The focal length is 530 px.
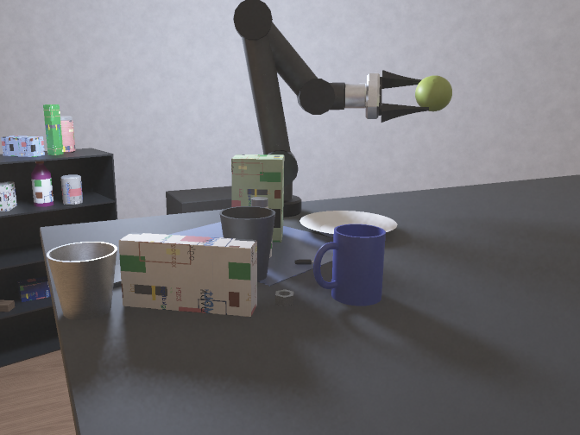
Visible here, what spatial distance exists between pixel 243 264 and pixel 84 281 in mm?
203

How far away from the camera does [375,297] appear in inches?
29.52

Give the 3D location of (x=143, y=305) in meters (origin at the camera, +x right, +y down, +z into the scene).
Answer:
(-0.202, 0.121, 0.722)

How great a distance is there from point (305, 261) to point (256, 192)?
7.31 inches

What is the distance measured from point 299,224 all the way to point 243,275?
0.49m

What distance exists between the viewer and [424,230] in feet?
3.73

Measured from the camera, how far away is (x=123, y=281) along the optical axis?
718 millimetres

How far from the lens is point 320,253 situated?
0.73m

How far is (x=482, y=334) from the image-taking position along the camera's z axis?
2.188 feet

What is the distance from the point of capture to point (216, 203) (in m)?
2.30

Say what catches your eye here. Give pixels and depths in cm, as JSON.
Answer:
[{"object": "plate", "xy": [344, 217], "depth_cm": 118.8}, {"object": "cup", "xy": [84, 278], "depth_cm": 66.1}, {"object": "mug", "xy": [355, 264], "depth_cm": 73.1}, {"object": "box", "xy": [189, 274], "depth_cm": 70.0}]

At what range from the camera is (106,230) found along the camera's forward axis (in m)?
1.10

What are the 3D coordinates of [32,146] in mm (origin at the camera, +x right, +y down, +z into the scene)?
(-967, -267, 1960)

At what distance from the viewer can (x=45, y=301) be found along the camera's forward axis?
2.09 meters

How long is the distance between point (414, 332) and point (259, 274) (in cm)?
26.3
